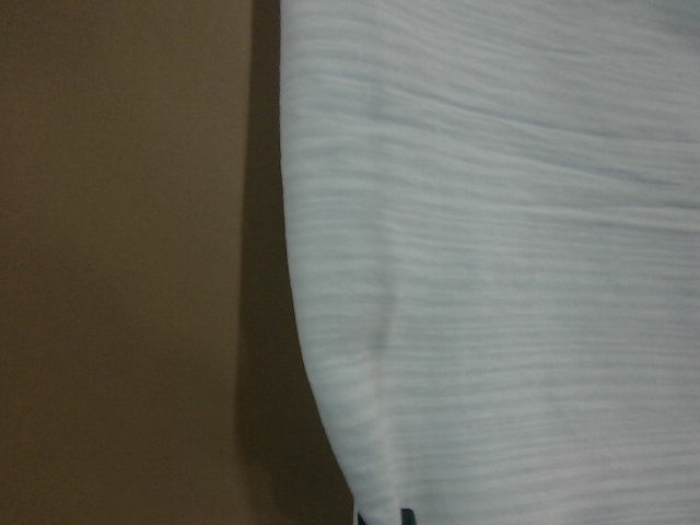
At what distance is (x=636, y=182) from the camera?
18.9 centimetres

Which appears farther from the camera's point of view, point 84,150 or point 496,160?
point 496,160

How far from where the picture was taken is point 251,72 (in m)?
0.158

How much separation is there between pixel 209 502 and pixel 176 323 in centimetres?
5.6

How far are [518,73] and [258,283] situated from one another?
0.113 m

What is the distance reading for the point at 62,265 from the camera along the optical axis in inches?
5.73

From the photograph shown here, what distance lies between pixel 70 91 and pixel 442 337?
5.28 inches

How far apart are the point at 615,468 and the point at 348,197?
0.138 meters

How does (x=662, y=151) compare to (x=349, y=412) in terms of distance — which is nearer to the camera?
(x=349, y=412)

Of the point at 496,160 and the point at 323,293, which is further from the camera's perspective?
the point at 496,160

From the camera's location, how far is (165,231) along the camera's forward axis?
0.152 meters

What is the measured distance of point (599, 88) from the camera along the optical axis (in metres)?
0.185

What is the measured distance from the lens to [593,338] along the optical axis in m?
0.183

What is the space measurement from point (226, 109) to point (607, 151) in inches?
5.32

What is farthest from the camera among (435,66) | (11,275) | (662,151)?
(662,151)

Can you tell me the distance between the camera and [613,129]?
18.6 cm

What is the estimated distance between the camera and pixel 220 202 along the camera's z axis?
0.156m

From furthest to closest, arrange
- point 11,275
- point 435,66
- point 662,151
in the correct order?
point 662,151 → point 435,66 → point 11,275

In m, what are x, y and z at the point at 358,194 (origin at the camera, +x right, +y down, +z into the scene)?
(0.002, -0.021, 0.152)

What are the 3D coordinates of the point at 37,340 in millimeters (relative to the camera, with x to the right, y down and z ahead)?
(-89, 21, 144)

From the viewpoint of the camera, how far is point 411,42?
0.160 metres

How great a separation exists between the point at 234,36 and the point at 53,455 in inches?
5.31

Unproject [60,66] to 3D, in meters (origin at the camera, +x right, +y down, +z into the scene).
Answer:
(-0.083, -0.057, 0.145)
